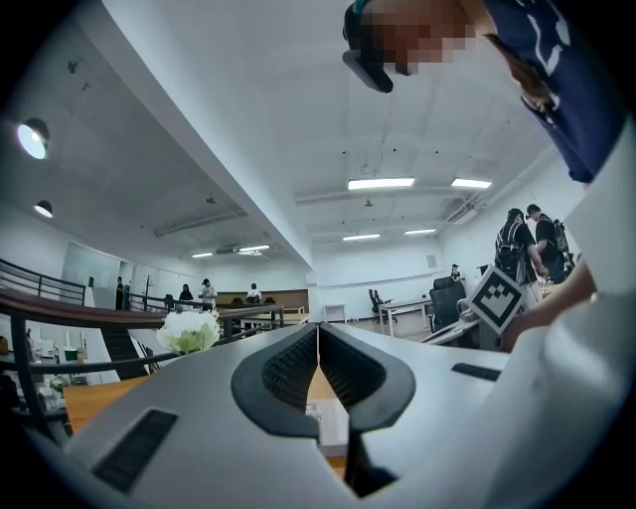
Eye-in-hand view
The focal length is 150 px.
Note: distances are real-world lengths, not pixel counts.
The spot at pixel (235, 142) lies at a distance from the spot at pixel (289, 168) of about 189.3 cm.
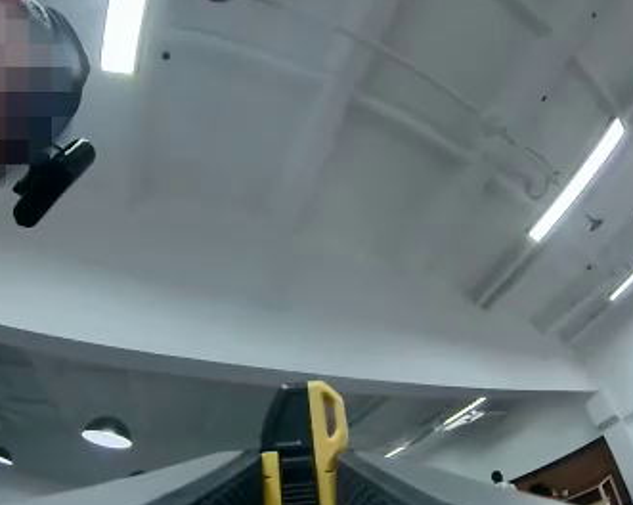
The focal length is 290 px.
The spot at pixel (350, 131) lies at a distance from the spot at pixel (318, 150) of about 33.3 cm.
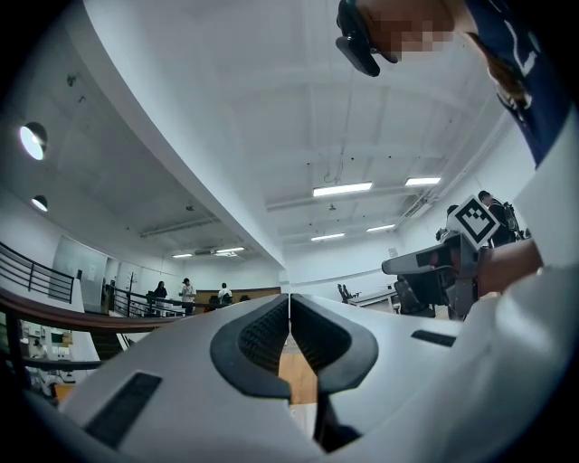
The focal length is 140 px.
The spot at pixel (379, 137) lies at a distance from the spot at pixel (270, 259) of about 428.2 cm.
